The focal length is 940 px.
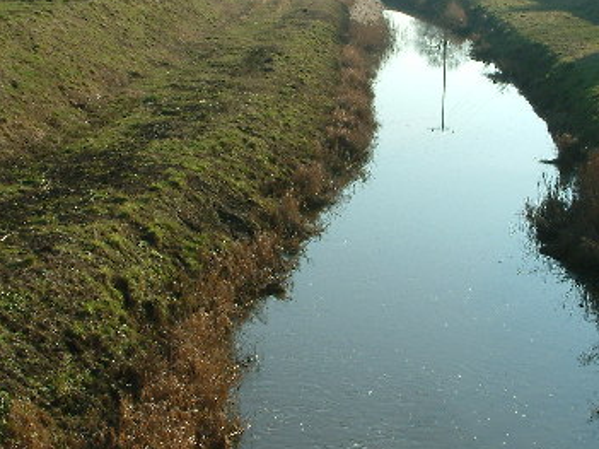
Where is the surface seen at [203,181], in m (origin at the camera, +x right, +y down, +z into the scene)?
(-1.79, -0.81, 17.91)

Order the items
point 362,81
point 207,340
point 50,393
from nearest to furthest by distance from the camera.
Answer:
point 50,393 < point 207,340 < point 362,81

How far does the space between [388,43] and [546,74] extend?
14272mm

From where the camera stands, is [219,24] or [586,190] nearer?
[586,190]

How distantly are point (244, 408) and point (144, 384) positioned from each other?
1433 mm

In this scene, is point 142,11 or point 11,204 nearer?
point 11,204

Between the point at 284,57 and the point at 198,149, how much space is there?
13.4m

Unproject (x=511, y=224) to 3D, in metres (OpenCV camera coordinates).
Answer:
(4.45, 0.00, 19.48)

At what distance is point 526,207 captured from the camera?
19533 millimetres

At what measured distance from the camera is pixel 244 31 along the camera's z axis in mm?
40860

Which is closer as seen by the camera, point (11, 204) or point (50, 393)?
point (50, 393)

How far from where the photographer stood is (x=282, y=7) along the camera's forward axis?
51.4 metres

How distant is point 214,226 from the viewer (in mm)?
16779

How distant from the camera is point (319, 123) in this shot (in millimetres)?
25629

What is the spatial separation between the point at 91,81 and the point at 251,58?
24.6 ft

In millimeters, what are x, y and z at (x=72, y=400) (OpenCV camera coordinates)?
(-2509, 1950, 10778)

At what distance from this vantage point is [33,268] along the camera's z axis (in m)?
12.5

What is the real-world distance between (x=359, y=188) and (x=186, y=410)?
38.4 feet

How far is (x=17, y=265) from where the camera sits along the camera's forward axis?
12563 mm

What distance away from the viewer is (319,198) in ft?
67.0

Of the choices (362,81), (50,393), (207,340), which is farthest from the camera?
(362,81)

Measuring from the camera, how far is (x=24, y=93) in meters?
22.4

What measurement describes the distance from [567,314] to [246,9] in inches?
1543
